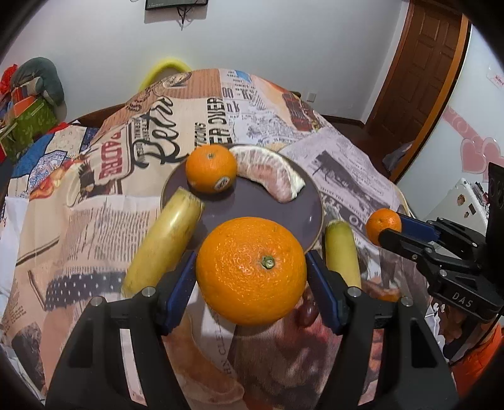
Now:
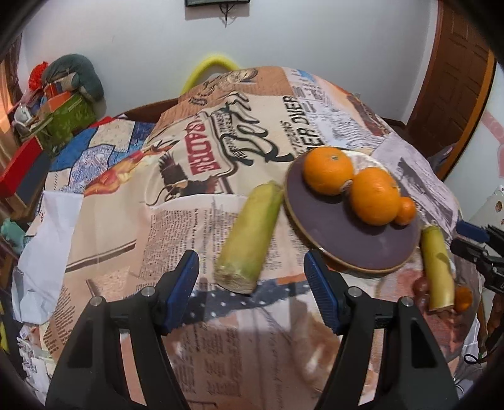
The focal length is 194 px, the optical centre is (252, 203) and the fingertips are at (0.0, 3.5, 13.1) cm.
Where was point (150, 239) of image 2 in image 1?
[67, 235]
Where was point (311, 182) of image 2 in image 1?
[189, 180]
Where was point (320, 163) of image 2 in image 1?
[196, 161]
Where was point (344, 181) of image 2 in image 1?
[218, 178]
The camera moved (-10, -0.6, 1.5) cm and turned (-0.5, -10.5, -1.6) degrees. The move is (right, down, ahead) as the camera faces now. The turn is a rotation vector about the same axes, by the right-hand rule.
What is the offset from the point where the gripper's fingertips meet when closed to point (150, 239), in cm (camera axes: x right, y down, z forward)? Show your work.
Match in image 1: (67, 235)
Lens distortion: too large to triangulate
Depth ≈ 19.1 cm
Right of the camera ≈ -11.3 cm
Down from the camera ≈ 4.0 cm
Offset = (right, down, depth) − fingertips = (-11.3, 4.0, 19.1) − (0.0, 3.5, 13.1) = (-11.3, 0.5, 6.0) cm
Would closing now pinch that exact spot? no
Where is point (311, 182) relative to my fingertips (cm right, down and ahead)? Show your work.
Match in image 1: (189, 180)
Lens distortion: small
Without the rotation = (189, 180) rotated by (0.5, 10.5, 1.6) degrees = (227, 178)
Disparity in x = 227 − 311 = -84 px
Pixels from centre = 227 − 252 = -25 px
Depth = (focal length × move right − pixels from centre × move ahead) ÷ disparity = (194 × (-10) − (-25) × 1.5) ÷ (-84) = (-1940 − (-37.5)) ÷ (-84) = -1902.5 ÷ (-84) = 22.6 cm
Right of the camera ≈ 7.0 cm
Down from the camera ≈ -2.6 cm
Offset = (right, down, depth) − fingertips = (7.0, -2.6, 22.6) − (0.0, 3.5, 13.1) = (7.0, -6.1, 9.5) cm
Would closing now pinch that exact spot? no
